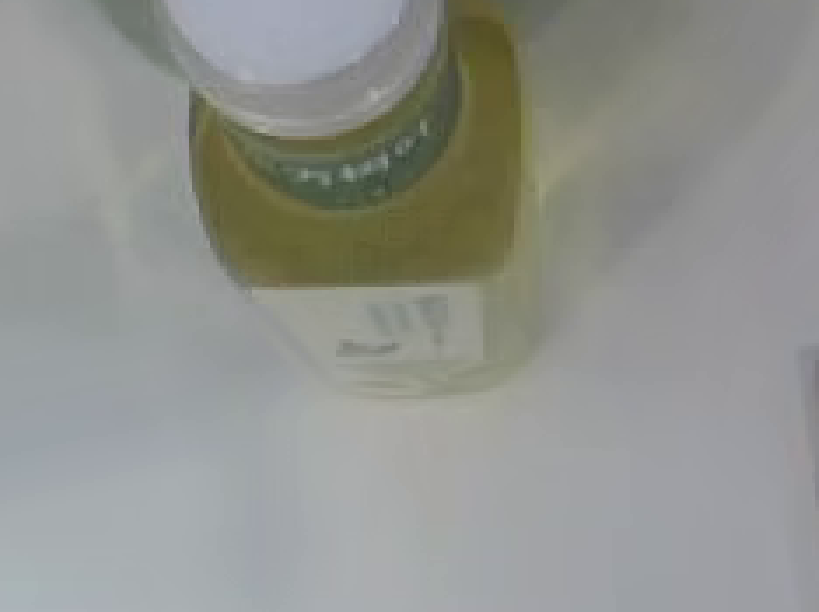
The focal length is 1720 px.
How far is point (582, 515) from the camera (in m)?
0.424
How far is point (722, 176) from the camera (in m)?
0.435
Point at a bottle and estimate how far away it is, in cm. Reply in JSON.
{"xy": [358, 103], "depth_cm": 24.9}
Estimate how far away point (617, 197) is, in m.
0.436
